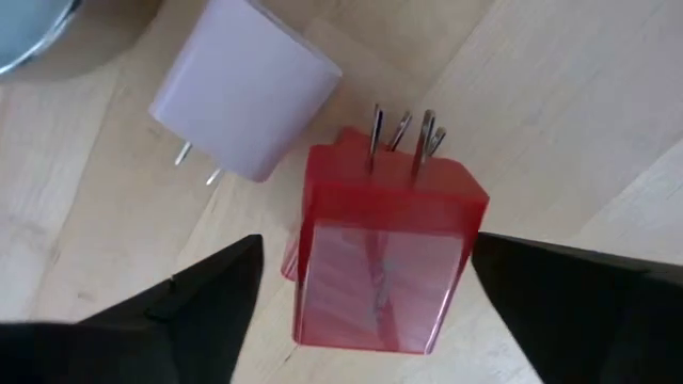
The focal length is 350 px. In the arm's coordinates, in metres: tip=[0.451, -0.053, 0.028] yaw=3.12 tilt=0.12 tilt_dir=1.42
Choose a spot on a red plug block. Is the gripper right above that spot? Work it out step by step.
Red plug block: at (379, 277)
Spot straight below the gripper: (373, 250)
Error right in the image ≈ 0.000 m
Error up in the image ≈ 0.004 m
Image right, in the arm's axes = (cos(yaw), sin(yaw)) = (cos(3.12), sin(3.12)) = (-1.000, 0.022)
Image up, in the arm's axes = (-sin(yaw), cos(yaw)) = (-0.022, -1.000)
Move = error right × image right + error up × image up = 0.000 × (-1.000, 0.022) + 0.004 × (-0.022, -1.000) = (0.000, -0.004) m
Target = tip + move = (0.451, -0.053) + (0.000, -0.004) = (0.451, -0.057) m
Distance to move = √(0.000² + (-0.004)²) = 0.004 m
Lined up (within 0.02 m)? 0.004 < 0.02, so yes
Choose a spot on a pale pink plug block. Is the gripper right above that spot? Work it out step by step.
Pale pink plug block: at (243, 101)
Spot straight below the gripper: (373, 250)
Error right in the image ≈ -0.038 m
Error up in the image ≈ 0.043 m
Image right, in the arm's axes = (cos(yaw), sin(yaw)) = (cos(3.12), sin(3.12)) = (-1.000, 0.022)
Image up, in the arm's axes = (-sin(yaw), cos(yaw)) = (-0.022, -1.000)
Move = error right × image right + error up × image up = -0.038 × (-1.000, 0.022) + 0.043 × (-0.022, -1.000) = (0.037, -0.044) m
Target = tip + move = (0.451, -0.053) + (0.037, -0.044) = (0.488, -0.097) m
Distance to move = √(0.037² + (-0.044)²) = 0.057 m
Lined up (within 0.02 m)? 0.057 ≥ 0.02, so no
